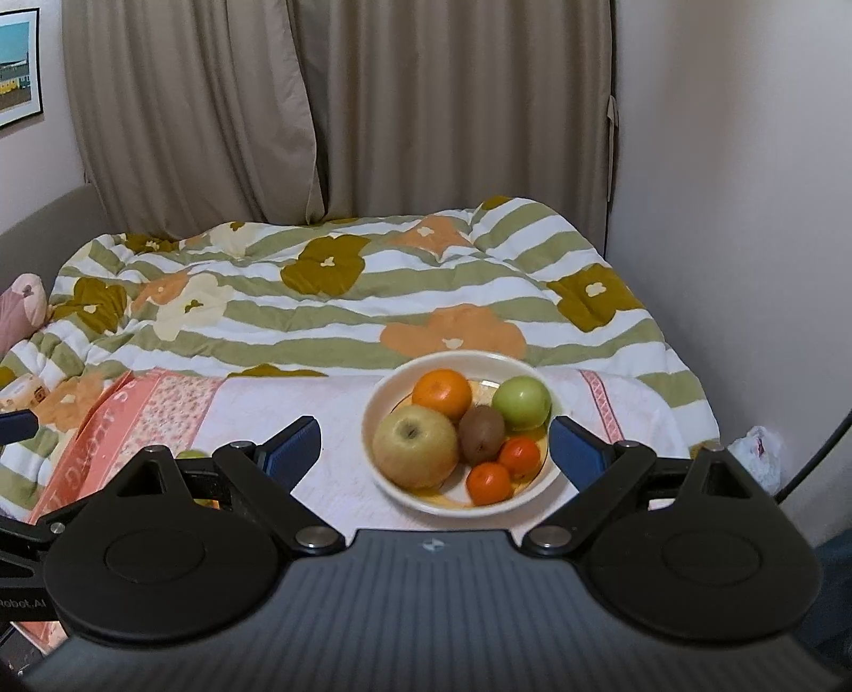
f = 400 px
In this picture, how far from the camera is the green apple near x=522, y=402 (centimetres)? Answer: Its depth is about 34.9 cm.
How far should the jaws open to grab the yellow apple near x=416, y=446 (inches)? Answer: 2.9 in
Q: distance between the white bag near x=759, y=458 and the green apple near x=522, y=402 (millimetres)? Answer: Best guess: 639 mm.
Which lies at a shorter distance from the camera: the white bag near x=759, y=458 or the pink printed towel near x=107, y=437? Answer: The pink printed towel is nearer the lens.
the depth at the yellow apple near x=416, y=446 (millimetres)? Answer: 303 mm or so.
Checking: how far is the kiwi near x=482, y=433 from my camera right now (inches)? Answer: I'd say 12.4 in.
